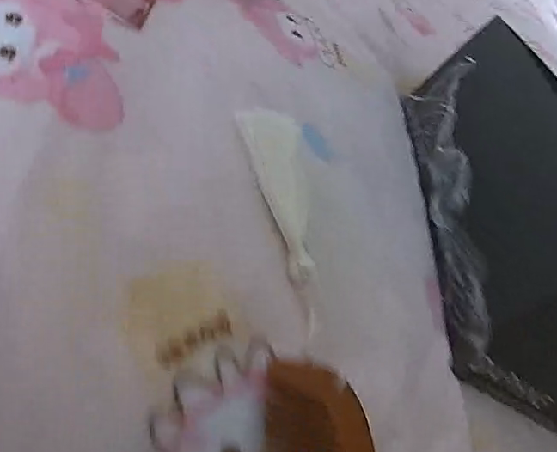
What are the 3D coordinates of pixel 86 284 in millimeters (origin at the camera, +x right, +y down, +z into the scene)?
(-47, 13, 124)

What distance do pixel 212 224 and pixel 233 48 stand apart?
4.38 inches

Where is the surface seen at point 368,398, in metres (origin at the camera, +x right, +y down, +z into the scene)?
(0.032, 0.058, 0.173)

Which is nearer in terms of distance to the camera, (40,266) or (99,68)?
(40,266)

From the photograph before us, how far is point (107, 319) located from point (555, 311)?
0.19 m

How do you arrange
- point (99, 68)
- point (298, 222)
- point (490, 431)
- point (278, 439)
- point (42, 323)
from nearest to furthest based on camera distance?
point (42, 323), point (278, 439), point (99, 68), point (298, 222), point (490, 431)

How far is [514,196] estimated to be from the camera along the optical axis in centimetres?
25.3

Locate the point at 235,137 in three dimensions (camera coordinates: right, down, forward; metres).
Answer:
(-0.016, -0.035, 0.202)

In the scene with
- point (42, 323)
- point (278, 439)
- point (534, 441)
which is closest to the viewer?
point (42, 323)

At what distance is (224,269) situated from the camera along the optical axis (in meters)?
0.16

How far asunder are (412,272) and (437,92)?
0.18 meters

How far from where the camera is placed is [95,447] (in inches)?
3.94

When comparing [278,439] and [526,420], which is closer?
[278,439]

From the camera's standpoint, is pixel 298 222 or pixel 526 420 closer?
pixel 298 222

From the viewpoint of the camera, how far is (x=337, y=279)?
0.643 ft

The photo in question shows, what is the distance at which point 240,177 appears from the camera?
0.624 ft

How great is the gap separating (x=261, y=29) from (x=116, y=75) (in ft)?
0.38

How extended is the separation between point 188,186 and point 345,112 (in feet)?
0.43

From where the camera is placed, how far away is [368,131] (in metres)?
0.28

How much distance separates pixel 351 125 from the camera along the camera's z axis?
0.897ft

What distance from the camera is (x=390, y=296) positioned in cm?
21.6

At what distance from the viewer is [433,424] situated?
7.58 inches

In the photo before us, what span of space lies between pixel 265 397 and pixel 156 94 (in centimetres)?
11.4
